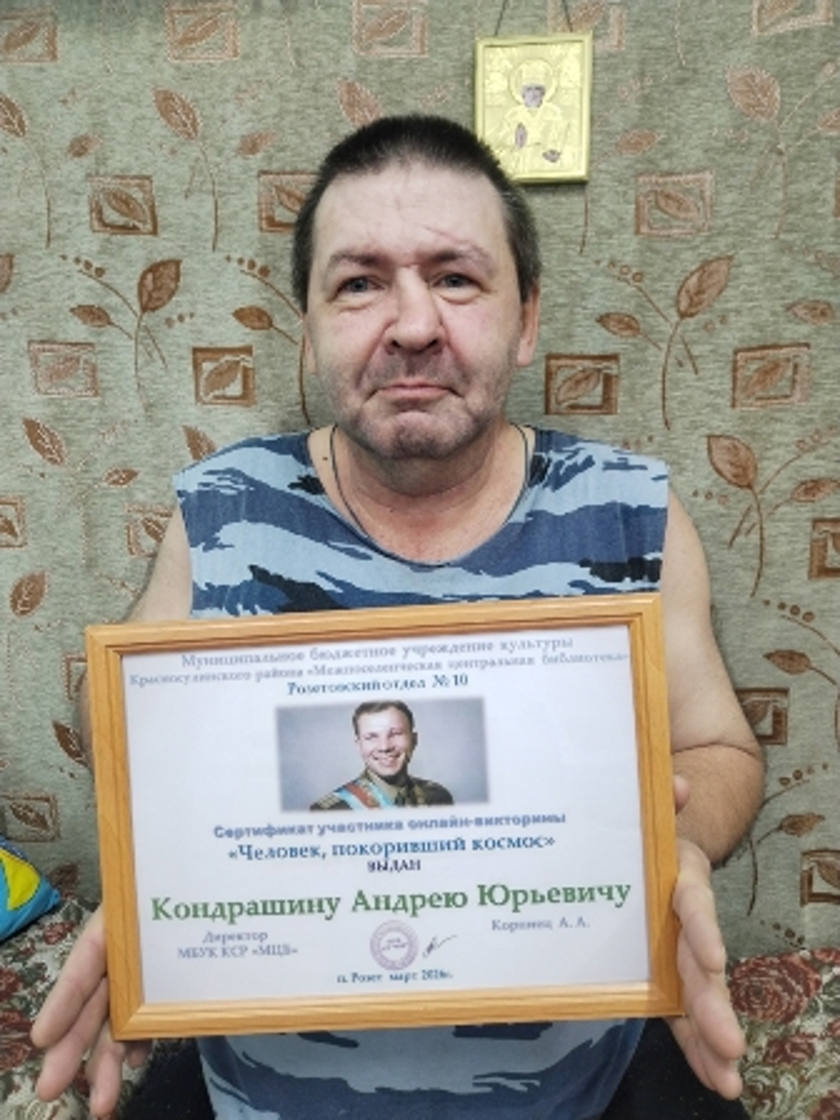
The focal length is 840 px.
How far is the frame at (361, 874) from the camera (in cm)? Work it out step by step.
Edge pixels: (95, 808), (671, 808)
Actual span ≈ 32.9 cm
Span in the image = 671 − 95 = 576 px
Distance from the camera = focal length × actual span / span in the image = 840 × 32.9 / 576 = 48.0 cm
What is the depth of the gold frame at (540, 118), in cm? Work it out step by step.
Edge pixels: (532, 36), (532, 184)
Actual span ≈ 13.8 cm
Span in the image = 184 − 36 = 148 px
Distance from the camera = focal length × actual span / span in the image = 840 × 13.8 / 148 = 78.3 cm
